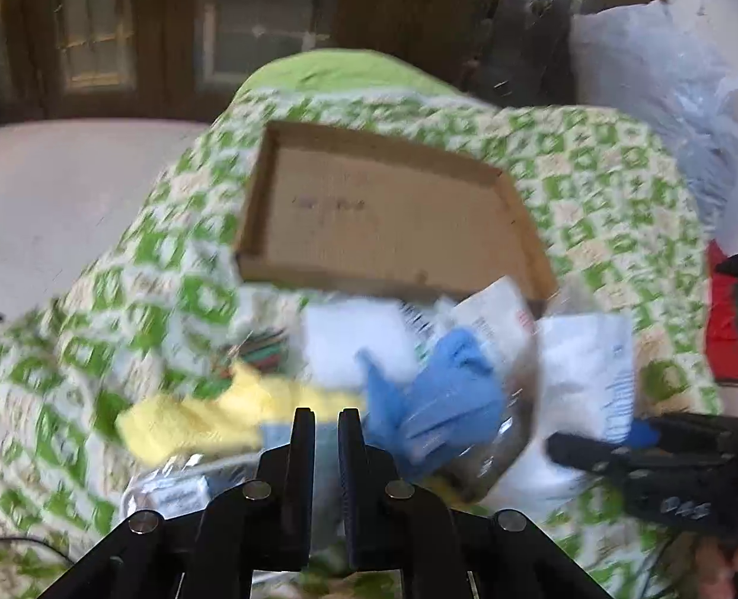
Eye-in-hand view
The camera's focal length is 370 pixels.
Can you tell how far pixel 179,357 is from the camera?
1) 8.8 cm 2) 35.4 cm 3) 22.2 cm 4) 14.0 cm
3
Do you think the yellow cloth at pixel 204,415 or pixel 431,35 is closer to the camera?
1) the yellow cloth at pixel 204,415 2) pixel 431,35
1
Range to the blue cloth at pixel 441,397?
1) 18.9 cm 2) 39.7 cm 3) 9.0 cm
1
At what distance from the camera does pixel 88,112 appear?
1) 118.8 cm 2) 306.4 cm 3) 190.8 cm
1
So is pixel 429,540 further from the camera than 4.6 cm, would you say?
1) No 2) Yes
2
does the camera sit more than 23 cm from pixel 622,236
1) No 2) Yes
2
